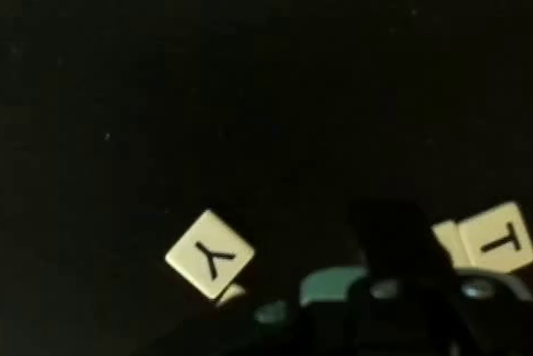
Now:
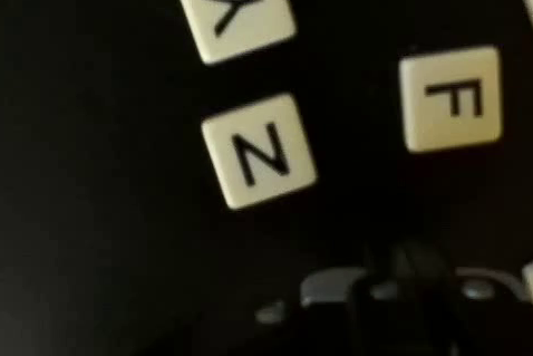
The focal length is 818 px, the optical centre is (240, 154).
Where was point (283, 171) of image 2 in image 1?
out of view
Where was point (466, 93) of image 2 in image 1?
hidden
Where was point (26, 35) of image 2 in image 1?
[73, 277]
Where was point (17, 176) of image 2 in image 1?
out of view
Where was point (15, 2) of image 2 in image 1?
[68, 257]
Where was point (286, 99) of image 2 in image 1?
hidden
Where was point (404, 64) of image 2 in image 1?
hidden
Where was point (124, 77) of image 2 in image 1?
[134, 308]
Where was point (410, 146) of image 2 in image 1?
out of view
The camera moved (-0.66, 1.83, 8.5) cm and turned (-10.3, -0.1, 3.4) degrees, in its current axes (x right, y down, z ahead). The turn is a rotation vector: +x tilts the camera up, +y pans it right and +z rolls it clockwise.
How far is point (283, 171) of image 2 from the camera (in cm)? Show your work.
Same point in image 1: out of view, so can't triangulate
Depth by eye ≈ 16.7 cm
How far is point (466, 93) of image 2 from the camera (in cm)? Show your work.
Same point in image 1: hidden, so can't triangulate
Depth by eye ≈ 16.4 cm
